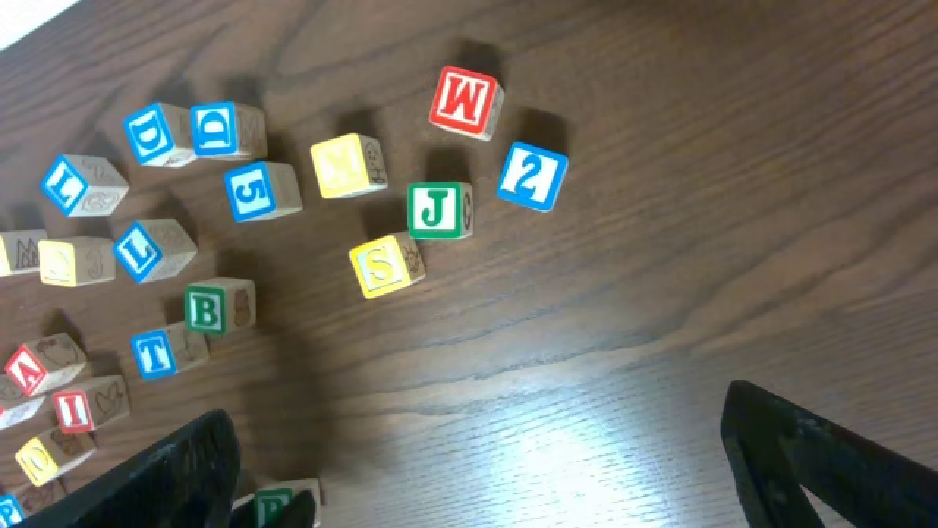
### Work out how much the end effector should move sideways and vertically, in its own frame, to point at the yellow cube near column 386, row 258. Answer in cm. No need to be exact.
left 4 cm; down 4 cm

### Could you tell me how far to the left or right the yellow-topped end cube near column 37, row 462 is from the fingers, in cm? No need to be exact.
left 32 cm

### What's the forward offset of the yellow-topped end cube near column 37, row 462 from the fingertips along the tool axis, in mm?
180 mm

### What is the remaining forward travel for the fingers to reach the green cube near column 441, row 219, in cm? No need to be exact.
17 cm

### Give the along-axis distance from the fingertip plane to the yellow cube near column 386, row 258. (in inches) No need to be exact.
7 in

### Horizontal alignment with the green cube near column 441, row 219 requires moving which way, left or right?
left

